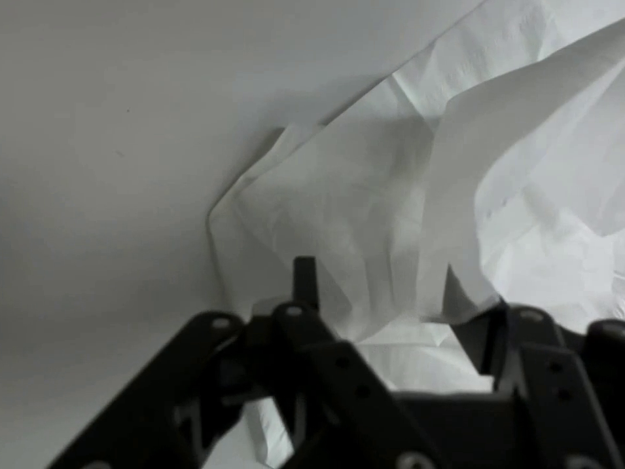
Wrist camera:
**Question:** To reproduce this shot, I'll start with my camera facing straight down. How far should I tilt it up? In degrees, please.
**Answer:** 11 degrees

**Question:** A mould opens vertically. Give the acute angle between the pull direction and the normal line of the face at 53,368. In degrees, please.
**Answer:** 0 degrees

